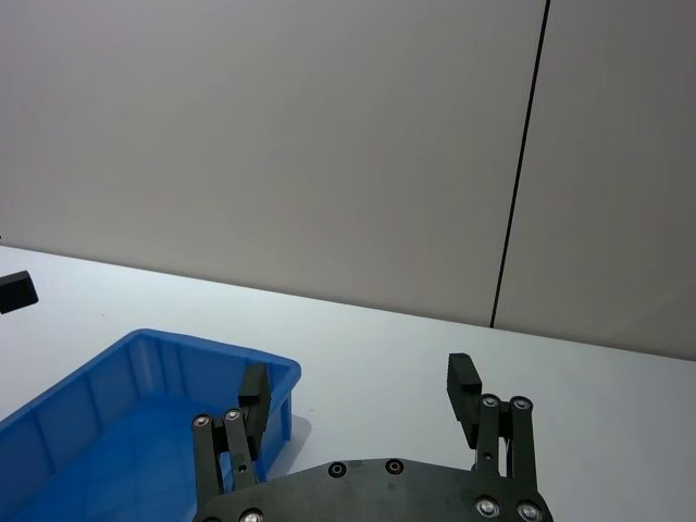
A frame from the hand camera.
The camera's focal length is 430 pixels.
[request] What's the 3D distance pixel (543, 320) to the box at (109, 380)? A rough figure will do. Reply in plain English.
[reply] My estimate is 49 cm.
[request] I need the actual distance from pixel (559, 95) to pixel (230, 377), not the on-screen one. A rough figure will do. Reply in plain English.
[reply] Estimated: 44 cm.
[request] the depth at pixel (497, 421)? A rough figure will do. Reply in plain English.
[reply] Maybe 14 cm.
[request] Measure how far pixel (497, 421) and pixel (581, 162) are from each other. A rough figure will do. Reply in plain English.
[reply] I get 41 cm.
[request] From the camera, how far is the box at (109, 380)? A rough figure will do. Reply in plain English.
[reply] Estimated at 38 cm.
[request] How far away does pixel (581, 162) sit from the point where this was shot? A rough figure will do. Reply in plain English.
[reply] The depth is 46 cm.
